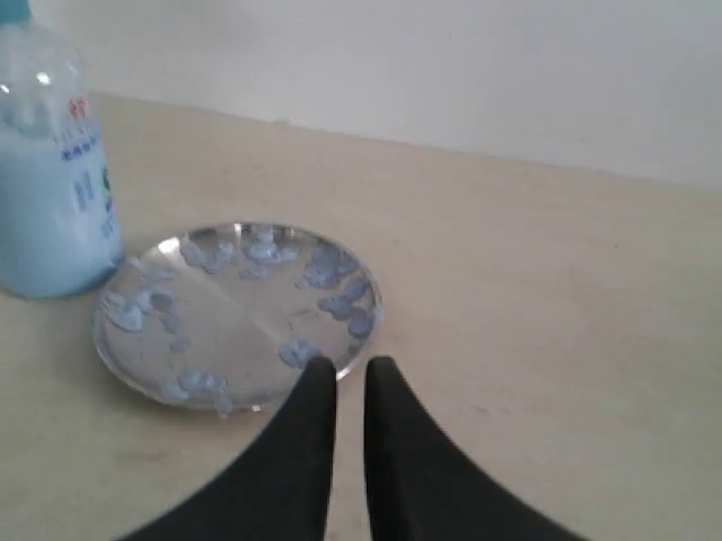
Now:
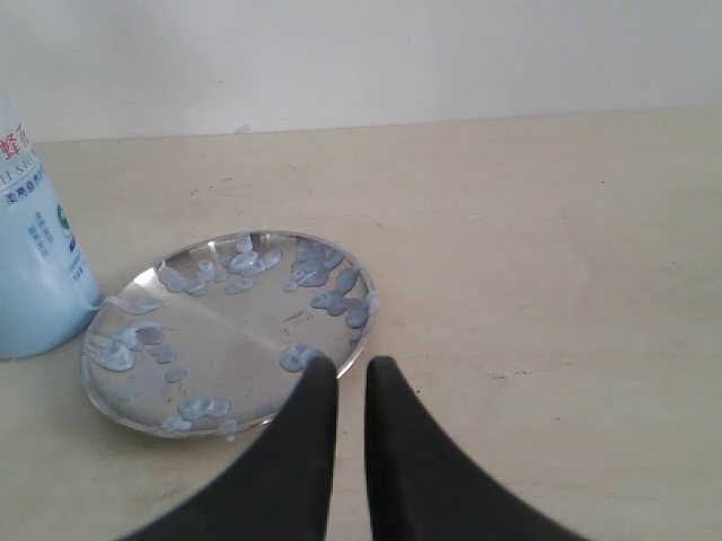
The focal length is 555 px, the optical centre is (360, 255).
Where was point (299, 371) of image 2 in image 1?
[297, 365]
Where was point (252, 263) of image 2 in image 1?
[269, 253]
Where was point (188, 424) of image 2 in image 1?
[186, 394]
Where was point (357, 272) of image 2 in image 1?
[367, 283]
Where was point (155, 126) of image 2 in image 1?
[199, 100]
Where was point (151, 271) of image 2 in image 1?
[175, 241]
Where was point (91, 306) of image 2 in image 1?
[113, 263]
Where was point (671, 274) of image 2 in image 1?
[663, 346]
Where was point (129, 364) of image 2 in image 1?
[139, 326]
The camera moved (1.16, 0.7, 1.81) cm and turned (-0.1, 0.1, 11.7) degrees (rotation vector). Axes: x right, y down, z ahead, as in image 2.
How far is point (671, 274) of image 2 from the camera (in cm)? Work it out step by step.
Match in image 1: (663, 346)
Lens distortion: small
Corrected for the turn = (663, 346) rotated by (0.1, -0.1, -11.7) degrees = (674, 282)
Parallax in y = 282 - 274 = 8 px, too small to triangulate
Estimated depth ≈ 40.5 cm
